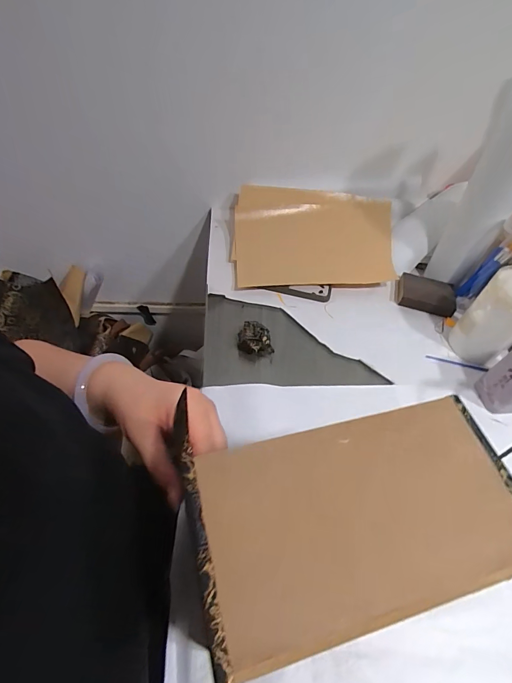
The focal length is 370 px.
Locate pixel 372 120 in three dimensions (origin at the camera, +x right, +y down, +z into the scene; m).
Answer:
(0.199, -0.377, 0.631)

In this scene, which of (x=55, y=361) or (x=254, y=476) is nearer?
(x=254, y=476)

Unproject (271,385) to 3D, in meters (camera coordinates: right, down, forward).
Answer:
(0.024, 0.067, 0.556)

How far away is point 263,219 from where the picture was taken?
712mm

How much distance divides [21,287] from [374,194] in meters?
0.905

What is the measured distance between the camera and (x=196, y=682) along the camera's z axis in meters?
0.357

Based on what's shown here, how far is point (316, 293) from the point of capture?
2.237ft

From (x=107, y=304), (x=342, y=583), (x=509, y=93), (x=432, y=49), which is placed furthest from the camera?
(x=107, y=304)

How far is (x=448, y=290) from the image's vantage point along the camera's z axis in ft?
2.269

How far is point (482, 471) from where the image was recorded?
0.774ft

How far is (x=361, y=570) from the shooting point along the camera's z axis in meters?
0.200

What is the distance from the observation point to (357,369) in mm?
598

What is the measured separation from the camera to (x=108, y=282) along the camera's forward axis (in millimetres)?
1032

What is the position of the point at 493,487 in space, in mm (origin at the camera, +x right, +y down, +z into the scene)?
(148, 91, 230)

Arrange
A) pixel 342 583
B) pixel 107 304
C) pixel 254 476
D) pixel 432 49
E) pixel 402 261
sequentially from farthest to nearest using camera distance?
pixel 107 304, pixel 402 261, pixel 432 49, pixel 254 476, pixel 342 583

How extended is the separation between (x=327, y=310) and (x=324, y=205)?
23.1 cm

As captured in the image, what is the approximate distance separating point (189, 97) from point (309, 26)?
231 mm

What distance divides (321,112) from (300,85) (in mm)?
97

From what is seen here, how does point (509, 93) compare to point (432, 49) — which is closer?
point (432, 49)

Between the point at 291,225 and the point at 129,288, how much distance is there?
54.1 centimetres

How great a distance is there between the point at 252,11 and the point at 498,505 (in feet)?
1.555

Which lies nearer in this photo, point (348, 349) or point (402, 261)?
point (348, 349)

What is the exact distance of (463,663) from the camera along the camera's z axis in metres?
0.389
